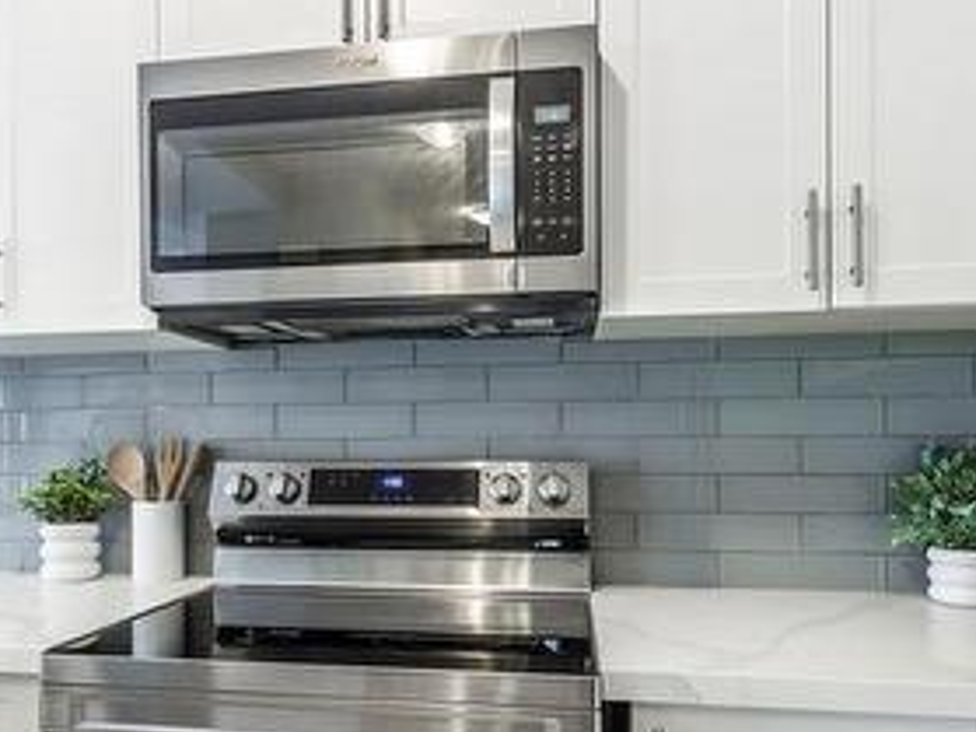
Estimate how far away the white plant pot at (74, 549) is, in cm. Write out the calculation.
Edge pixels: (38, 551), (102, 551)
Physical span ~ 13.7 cm
Span in the image = 102 - 38 = 64 px
Focal length ~ 890 px
Distance from the camera = focal length * physical span / span in the image = 890 * 13.7 / 64 = 190.5 cm
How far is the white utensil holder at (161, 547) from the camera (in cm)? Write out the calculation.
Edge pixels: (157, 500), (157, 583)
Physical span ~ 17.9 cm
Span in the image = 583 - 500 = 83 px
Distance from the camera = focal length * physical span / span in the image = 890 * 17.9 / 83 = 191.9 cm
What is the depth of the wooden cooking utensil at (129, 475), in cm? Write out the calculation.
Edge pixels: (131, 442), (131, 501)
Physical span ~ 12.9 cm
Span in the image = 501 - 442 = 59 px
Distance from the camera = focal length * physical span / span in the image = 890 * 12.9 / 59 = 194.6 cm
